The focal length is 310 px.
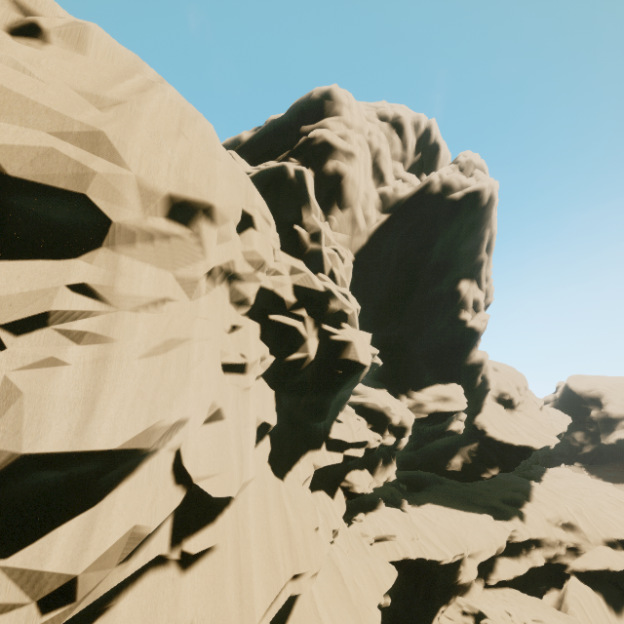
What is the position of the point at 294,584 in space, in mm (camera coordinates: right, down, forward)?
(-493, 7868, 9008)

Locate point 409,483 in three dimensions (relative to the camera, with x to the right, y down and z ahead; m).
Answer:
(12.34, 21.54, 39.28)

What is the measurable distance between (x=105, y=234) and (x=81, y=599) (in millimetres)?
5593

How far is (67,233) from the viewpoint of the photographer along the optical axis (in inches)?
194

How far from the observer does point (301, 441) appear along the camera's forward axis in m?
14.5

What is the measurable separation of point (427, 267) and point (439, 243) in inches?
94.2

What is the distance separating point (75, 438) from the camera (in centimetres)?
441

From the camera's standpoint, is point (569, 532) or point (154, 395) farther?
point (569, 532)

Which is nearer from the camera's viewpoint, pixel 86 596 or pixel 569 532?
pixel 86 596

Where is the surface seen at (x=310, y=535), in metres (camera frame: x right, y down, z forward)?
(-0.05, 7.51, 10.47)

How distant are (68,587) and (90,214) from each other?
5.44 m

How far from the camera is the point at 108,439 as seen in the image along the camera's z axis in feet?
15.2

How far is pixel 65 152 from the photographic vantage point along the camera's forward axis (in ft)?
14.8

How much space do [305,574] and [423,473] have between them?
34592mm

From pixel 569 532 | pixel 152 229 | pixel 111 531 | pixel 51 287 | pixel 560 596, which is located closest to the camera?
pixel 51 287

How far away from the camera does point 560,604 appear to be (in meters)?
24.2

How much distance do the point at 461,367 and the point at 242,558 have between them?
29041mm

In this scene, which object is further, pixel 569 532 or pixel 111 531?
pixel 569 532

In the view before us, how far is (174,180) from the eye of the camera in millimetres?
6039

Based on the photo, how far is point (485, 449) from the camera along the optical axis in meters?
31.0

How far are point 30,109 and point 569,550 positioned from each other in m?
42.0

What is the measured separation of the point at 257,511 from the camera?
934 cm

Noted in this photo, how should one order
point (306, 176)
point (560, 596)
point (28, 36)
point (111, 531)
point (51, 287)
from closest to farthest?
1. point (51, 287)
2. point (111, 531)
3. point (28, 36)
4. point (306, 176)
5. point (560, 596)
